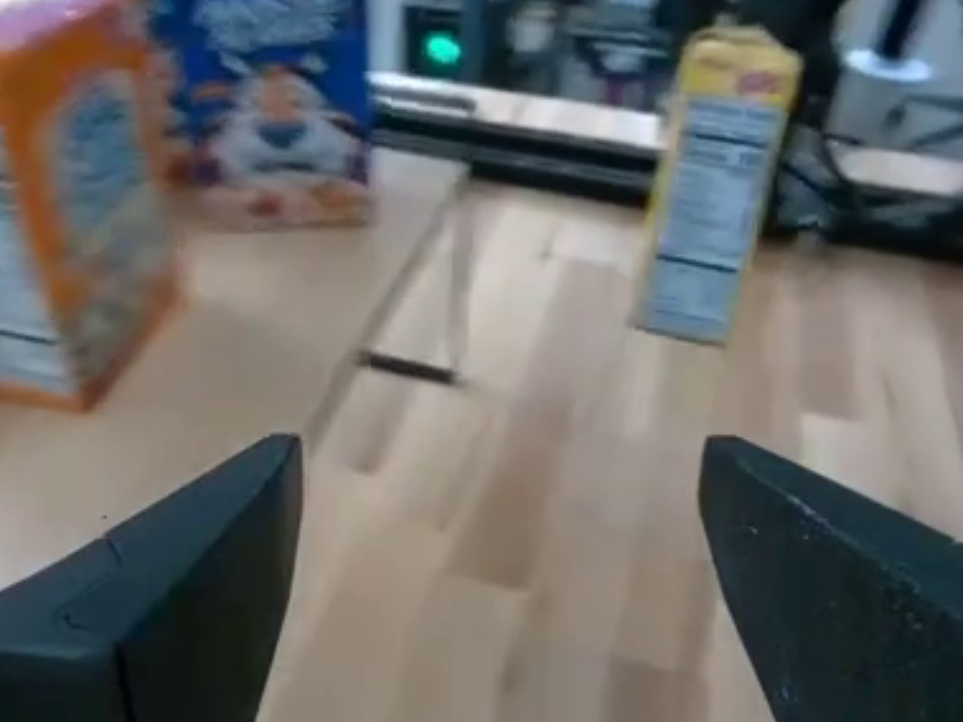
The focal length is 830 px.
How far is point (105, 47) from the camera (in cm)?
23.8
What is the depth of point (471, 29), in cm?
177.6
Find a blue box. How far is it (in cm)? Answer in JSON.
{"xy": [270, 6], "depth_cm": 30.2}
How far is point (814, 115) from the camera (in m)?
0.580
